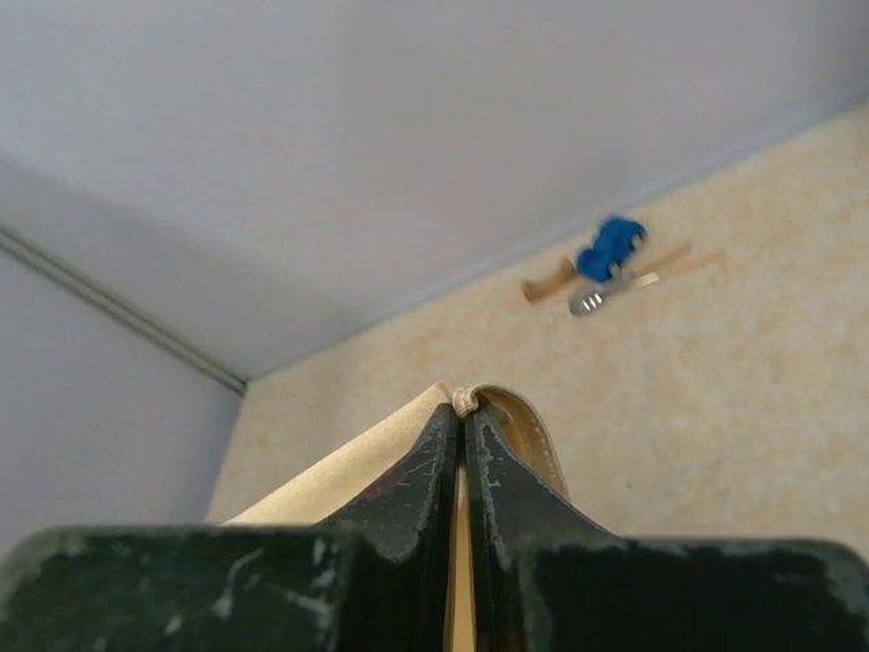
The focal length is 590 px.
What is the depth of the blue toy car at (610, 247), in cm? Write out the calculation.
Physical size ≈ 9.4 cm
Opposite edges: (587, 278), (633, 220)
Size in the image = sqrt((633 - 587)^2 + (278 - 220)^2) = 74 px
Distance from the camera = focal length * physical size / size in the image = 590 * 9.4 / 74 = 74.9 cm
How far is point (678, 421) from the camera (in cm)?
59.9
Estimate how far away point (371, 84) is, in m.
0.725
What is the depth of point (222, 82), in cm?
72.3
